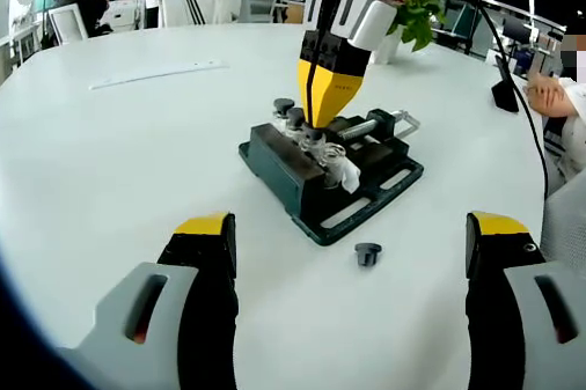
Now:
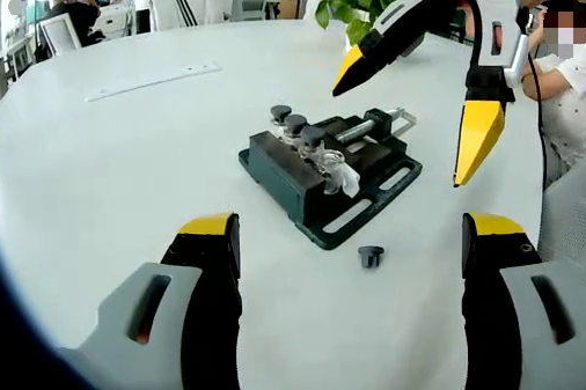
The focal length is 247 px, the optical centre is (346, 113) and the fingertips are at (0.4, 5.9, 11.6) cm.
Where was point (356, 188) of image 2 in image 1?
[355, 183]
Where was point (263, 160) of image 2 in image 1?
[263, 152]
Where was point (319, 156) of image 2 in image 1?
[319, 149]
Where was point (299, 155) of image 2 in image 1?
[300, 148]
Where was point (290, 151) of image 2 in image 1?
[291, 144]
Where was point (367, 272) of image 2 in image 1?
[364, 270]
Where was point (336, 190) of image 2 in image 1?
[335, 185]
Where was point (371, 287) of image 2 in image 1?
[368, 286]
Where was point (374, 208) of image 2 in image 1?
[373, 207]
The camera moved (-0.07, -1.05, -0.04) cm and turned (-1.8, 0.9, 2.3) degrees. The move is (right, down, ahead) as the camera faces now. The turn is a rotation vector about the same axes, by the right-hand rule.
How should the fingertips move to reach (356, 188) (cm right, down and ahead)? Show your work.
Same point in image 1: (355, 183)
Lens distortion: small
Corrected for the turn = (355, 183) rotated by (1.8, -0.9, -2.3) degrees = (354, 174)
Disparity in y = 174 - 188 = -14 px
Pixels from centre = 174 - 113 = 61 px
Depth = (focal length × move down - pixels from centre × move ahead) / disparity = (247 × (-1.05) - 61 × (-0.04)) / (-14) = (-259.35 - (-2.44)) / (-14) = -256.91 / (-14) = 18.4 cm
Right of the camera ≈ 0.7 cm
Down from the camera ≈ 5.8 cm
Offset = (right, down, depth) - fingertips = (0.7, 5.8, 18.4) - (0.4, 5.9, 11.6) = (0.3, -0.1, 6.8) cm
Between the fingers? no
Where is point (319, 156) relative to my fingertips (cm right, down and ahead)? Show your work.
Same point in image 1: (319, 149)
Lens distortion: small
Corrected for the turn = (319, 149) rotated by (1.8, -0.9, -2.3) degrees = (316, 142)
Disparity in y = 142 - 156 = -14 px
Pixels from centre = 142 - 113 = 29 px
Depth = (focal length × move down - pixels from centre × move ahead) / disparity = (247 × (-1.05) - 29 × (-0.04)) / (-14) = (-259.35 - (-1.16)) / (-14) = -258.19 / (-14) = 18.4 cm
Right of the camera = (x - centre x) × depth / focal length = (319 - 346) × 18.4 / 247 = -2.0 cm
Down from the camera = (y - centre y) × depth / focal length = (156 - 113) × 18.4 / 247 = 3.2 cm
Offset = (right, down, depth) - fingertips = (-2.0, 3.2, 18.4) - (0.4, 5.9, 11.6) = (-2.4, -2.7, 6.8) cm
Between the fingers? no
